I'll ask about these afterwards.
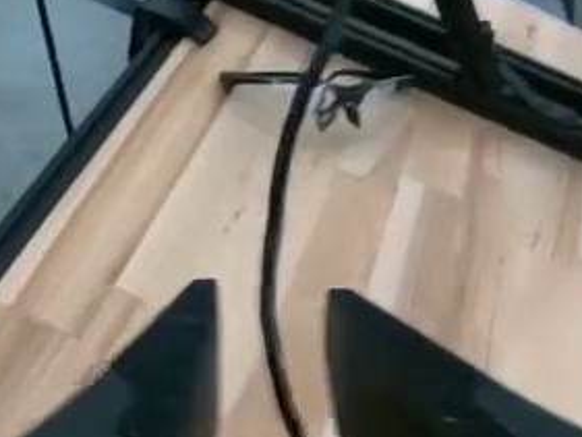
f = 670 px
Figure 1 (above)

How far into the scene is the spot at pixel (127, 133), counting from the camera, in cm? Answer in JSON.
{"result_cm": 42.0}
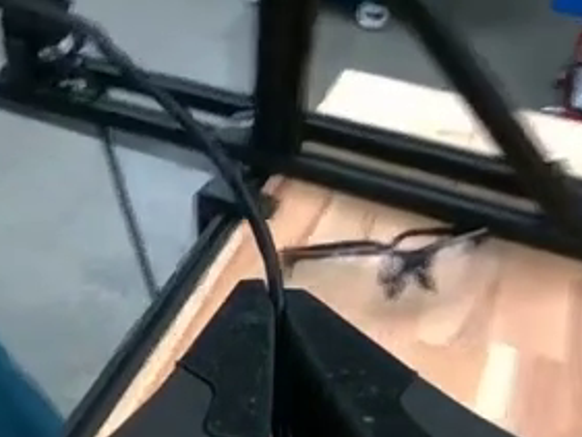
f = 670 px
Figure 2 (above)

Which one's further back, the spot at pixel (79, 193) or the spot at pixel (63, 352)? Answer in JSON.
{"result": "spot at pixel (79, 193)"}
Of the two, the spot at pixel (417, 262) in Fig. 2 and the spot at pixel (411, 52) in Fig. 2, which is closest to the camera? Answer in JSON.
{"result": "spot at pixel (417, 262) in Fig. 2"}
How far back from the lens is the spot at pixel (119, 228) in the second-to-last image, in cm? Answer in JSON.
{"result_cm": 37.7}
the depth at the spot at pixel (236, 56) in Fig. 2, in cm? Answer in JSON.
{"result_cm": 217.2}
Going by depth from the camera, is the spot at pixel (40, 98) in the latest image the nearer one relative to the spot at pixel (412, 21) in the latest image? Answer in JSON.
{"result": false}
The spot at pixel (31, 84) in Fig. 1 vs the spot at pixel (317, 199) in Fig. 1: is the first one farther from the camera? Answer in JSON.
{"result": true}
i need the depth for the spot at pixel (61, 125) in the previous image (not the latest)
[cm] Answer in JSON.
{"result_cm": 134.2}
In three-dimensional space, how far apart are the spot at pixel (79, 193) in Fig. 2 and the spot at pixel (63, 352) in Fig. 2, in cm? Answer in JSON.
{"result_cm": 48.5}
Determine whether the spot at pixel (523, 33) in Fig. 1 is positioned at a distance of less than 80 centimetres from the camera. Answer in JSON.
{"result": true}
